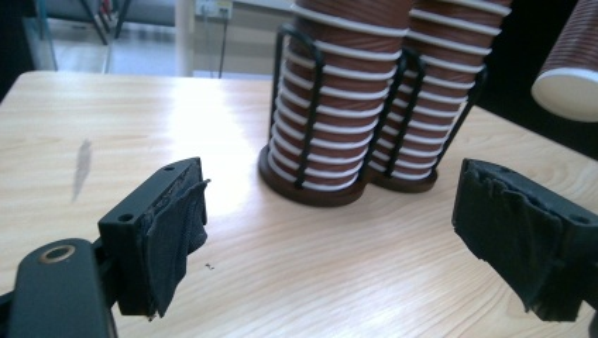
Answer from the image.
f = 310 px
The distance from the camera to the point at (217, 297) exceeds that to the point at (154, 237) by 10.8 centimetres.
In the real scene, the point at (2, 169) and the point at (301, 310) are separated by 24.6 centimetres, point to point.
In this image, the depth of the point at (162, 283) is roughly 7.3 centimetres.
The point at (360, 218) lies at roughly 26.2 centimetres from the camera.
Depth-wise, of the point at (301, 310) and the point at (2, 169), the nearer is the point at (301, 310).
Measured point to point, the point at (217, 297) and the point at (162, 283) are 11.4 centimetres apart.
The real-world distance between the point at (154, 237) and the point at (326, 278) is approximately 15.4 centimetres.
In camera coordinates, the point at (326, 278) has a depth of 20.2 centimetres.
